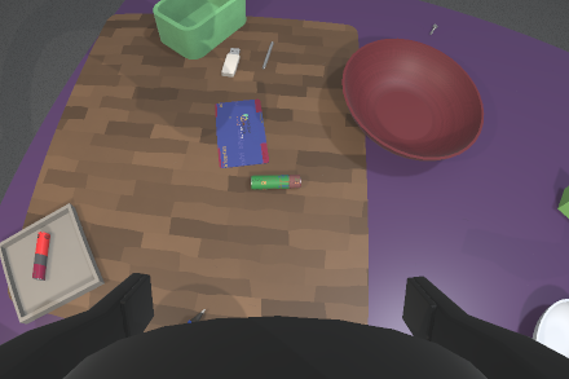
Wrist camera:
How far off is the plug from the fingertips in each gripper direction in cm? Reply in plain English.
It needs 6.2 centimeters to the left, 13.8 centimeters up and 36.2 centimeters forward.

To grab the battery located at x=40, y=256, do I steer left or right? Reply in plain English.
Left, as far as I can tell.

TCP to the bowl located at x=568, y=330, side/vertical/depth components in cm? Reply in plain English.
To get to the bowl located at x=568, y=330: 32.6 centimeters to the right, 17.0 centimeters down and 18.6 centimeters forward.

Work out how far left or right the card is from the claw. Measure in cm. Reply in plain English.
Looks like 4.3 centimeters to the left.

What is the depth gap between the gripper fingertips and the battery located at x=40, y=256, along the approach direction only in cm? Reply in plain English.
Something like 20.9 centimeters.

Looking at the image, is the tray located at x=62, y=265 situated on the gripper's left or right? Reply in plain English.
That's left.

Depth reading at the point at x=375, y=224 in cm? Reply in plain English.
Approximately 37.4 centimeters.

